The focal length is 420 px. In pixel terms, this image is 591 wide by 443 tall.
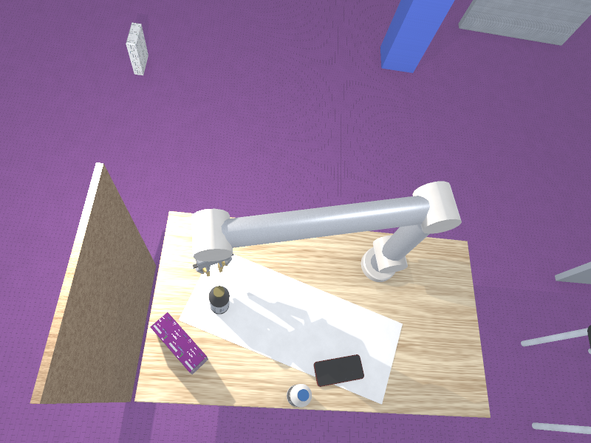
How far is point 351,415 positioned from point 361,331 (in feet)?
2.493

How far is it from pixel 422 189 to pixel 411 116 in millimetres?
1796

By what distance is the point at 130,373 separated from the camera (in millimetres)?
1701

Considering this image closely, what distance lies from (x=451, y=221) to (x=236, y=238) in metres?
0.490

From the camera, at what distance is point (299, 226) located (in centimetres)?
94.0

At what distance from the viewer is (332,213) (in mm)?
947

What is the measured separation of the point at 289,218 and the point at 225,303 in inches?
14.91

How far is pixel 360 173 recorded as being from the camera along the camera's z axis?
7.840 feet

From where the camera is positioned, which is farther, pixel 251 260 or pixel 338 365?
pixel 251 260

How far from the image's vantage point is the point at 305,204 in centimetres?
225.6

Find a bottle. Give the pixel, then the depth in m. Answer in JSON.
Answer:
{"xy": [219, 300], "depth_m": 1.149}

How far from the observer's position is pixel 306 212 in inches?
37.55

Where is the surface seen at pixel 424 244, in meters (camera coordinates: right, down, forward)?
(0.460, 0.080, 1.483)

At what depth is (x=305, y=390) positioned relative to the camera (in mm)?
1114

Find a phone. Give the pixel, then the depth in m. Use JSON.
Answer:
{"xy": [338, 370], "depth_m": 1.257}

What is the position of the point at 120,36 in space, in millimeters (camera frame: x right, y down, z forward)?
(-1056, -1118, 2509)

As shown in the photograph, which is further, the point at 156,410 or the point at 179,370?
the point at 156,410

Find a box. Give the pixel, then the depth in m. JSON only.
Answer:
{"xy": [179, 342], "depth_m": 1.135}

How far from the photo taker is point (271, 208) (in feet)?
7.265

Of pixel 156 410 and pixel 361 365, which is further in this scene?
pixel 156 410
